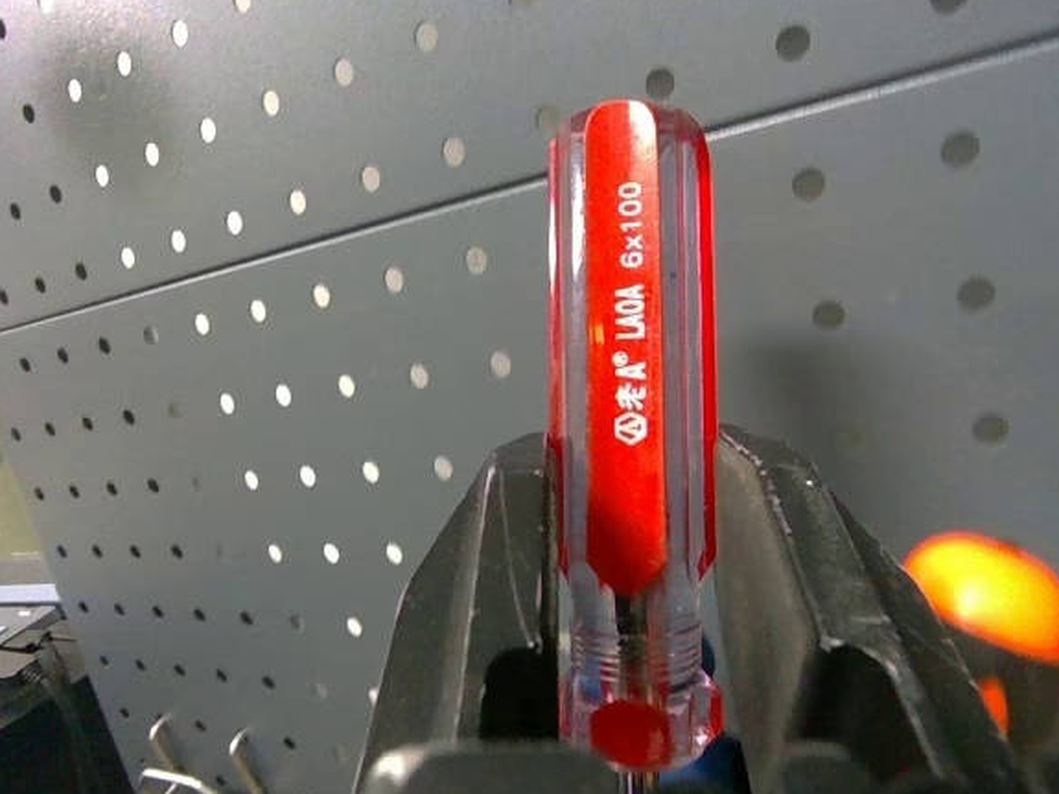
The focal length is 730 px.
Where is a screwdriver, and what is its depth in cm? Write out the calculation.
Pixel: (634, 420)
Edges: (550, 459), (712, 456)
Span in the image = √((712 − 550)² + (459 − 456)²) = 162 px
Real span ≈ 2.1 cm
Distance from the camera = focal length × real span ÷ span in the image = 730 × 2.1 ÷ 162 = 9.5 cm
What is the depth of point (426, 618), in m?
0.07
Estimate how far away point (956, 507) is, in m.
0.14
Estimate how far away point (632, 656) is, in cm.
9.0
